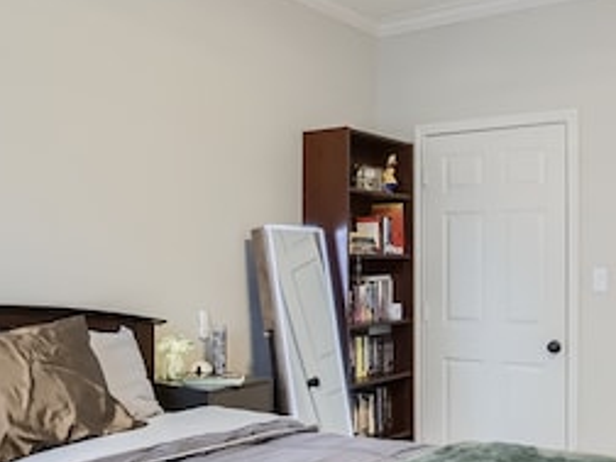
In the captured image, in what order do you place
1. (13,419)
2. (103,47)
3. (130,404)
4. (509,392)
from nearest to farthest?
1. (13,419)
2. (130,404)
3. (103,47)
4. (509,392)

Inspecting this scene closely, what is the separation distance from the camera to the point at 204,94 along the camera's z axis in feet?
11.8

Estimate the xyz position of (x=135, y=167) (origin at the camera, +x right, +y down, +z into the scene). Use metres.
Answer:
(-0.66, -0.24, 3.29)

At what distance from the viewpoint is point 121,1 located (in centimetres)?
326

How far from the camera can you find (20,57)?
2.92m

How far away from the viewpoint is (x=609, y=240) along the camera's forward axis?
3.67 metres

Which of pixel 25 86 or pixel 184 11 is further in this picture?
pixel 184 11

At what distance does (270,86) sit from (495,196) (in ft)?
4.17

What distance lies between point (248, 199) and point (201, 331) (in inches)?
26.6

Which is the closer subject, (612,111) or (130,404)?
(130,404)

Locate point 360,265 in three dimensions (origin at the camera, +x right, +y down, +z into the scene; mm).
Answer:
(295, 187, 4268)

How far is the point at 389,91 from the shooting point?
4563 mm

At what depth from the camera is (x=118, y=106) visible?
323 cm

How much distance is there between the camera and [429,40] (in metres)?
4.40

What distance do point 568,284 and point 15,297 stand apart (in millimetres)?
2456

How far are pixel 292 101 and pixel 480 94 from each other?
0.99m

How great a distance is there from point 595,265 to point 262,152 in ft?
5.56

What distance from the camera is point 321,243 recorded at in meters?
3.92

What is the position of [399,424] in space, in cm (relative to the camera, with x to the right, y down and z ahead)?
(52, 108, 434)

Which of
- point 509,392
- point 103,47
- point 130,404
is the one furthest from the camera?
point 509,392

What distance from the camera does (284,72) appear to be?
4.03 metres

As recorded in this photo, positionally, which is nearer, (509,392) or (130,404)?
(130,404)

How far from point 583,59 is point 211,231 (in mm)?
1971
